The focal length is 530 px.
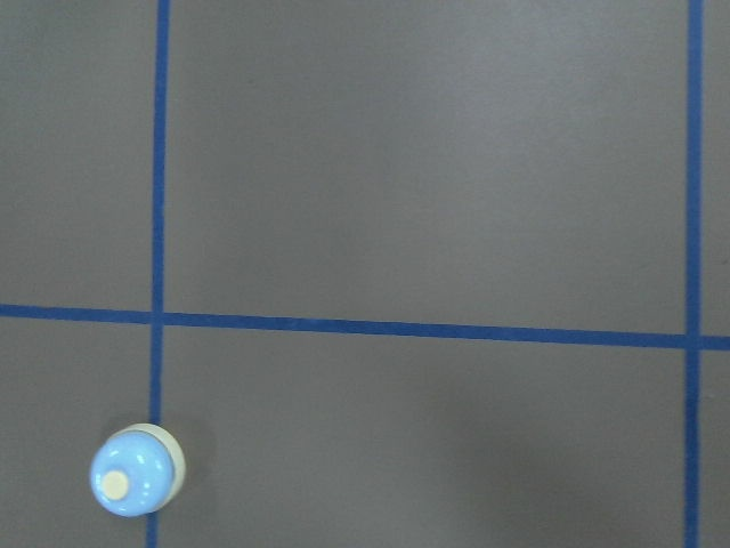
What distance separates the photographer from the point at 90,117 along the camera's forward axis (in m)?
0.423

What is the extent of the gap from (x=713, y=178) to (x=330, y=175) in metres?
0.273

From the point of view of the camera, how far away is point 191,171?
41.2cm

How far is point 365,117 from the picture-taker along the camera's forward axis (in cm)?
39.8

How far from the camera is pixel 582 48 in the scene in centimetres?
38.1

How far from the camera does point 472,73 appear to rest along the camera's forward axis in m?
0.390

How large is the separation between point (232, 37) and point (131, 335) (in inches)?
9.72

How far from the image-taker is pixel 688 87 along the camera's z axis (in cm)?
37.2

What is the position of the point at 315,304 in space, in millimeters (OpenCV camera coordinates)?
(-38, 24, 399)

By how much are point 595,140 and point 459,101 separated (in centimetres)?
10.2

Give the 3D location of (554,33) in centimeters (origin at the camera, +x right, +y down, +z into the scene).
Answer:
(13.8, -17.4, 38.4)

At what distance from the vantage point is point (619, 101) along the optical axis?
0.377 meters

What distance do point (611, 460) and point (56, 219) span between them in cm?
46.2

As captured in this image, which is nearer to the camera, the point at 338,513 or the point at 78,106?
the point at 338,513

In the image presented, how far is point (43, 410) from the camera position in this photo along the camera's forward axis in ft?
1.383

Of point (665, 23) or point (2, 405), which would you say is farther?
point (2, 405)

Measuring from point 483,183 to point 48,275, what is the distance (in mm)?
351

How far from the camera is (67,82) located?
42.7 cm

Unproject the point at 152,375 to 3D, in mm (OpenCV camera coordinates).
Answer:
(-167, 81, 412)

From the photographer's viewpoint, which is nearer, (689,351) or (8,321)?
(689,351)

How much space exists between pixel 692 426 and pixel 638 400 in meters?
0.041
